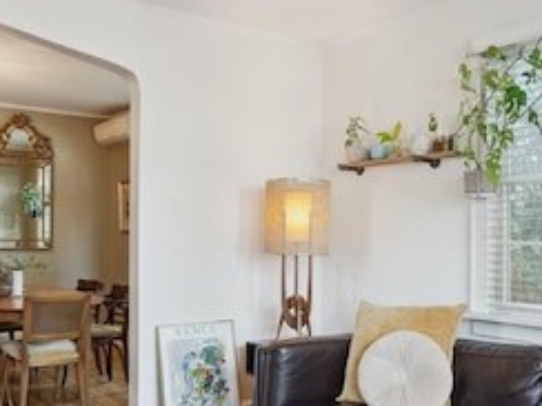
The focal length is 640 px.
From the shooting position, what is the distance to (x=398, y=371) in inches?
118

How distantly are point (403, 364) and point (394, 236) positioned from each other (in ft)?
3.86

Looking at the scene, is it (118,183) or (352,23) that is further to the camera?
(118,183)

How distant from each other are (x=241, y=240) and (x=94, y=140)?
3.88 m

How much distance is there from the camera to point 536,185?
11.2 feet

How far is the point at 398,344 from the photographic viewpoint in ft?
10.1

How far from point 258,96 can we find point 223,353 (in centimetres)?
172

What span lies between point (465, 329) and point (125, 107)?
15.4 feet

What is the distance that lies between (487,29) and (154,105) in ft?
6.38

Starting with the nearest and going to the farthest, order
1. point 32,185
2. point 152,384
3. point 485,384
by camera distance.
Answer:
point 485,384
point 152,384
point 32,185

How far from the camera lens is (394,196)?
4.07m

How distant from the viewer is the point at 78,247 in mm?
7368

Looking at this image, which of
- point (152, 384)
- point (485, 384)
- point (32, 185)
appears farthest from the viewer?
point (32, 185)

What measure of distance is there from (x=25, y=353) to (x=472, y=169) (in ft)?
10.0

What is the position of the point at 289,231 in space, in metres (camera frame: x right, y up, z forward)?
(0.11, -0.18, 3.88)

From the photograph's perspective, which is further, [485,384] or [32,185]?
[32,185]

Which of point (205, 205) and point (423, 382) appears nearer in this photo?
point (423, 382)

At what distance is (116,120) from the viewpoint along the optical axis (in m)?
6.92

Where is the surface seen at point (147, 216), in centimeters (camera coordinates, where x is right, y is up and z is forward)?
(-74, -9, 382)

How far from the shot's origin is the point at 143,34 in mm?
3863

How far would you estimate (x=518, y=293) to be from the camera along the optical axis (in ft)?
11.2

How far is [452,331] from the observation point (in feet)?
10.2

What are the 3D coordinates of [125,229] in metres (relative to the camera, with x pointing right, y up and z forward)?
(-1.67, -0.32, 7.32)
